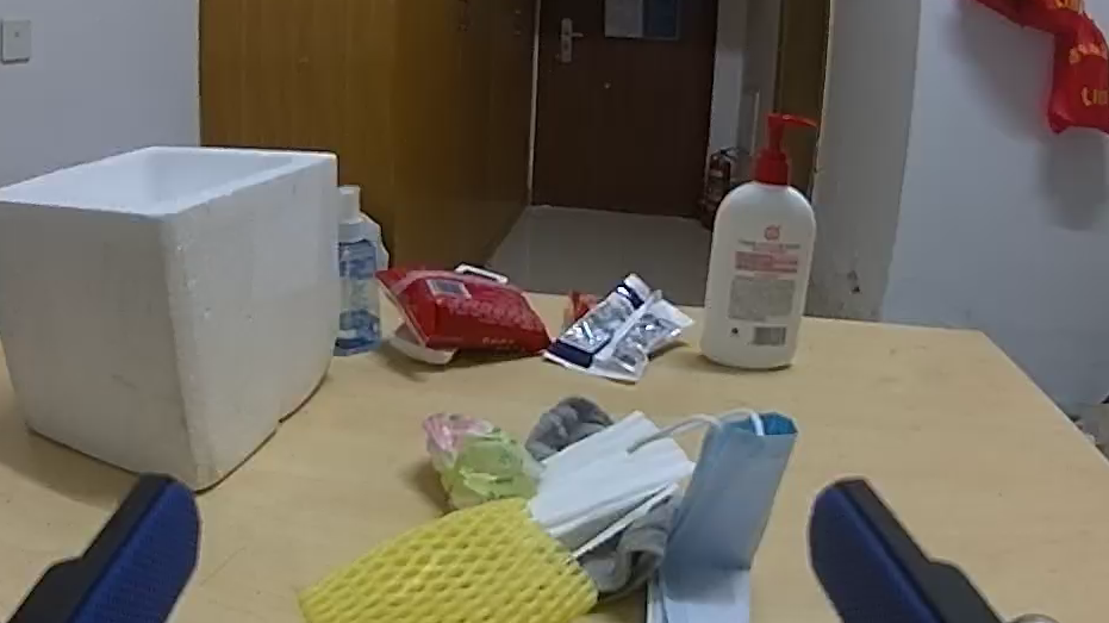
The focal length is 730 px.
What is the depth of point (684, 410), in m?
0.489
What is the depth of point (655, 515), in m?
0.303
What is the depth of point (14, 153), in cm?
121.9
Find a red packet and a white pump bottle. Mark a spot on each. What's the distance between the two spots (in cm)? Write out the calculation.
Red packet: at (466, 313), depth ≈ 53.5 cm
White pump bottle: at (759, 262), depth ≈ 52.6 cm
Gap across the image ≈ 22.2 cm
Depth gap = 53.5 − 52.6 = 0.9 cm
Distance = √(gap across the image² + depth gap²) = √(22.2² + 0.9²) = 22.2 cm
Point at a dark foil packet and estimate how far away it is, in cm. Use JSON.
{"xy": [621, 340], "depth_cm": 56.3}
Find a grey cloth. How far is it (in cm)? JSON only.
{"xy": [572, 417], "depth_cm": 43.1}
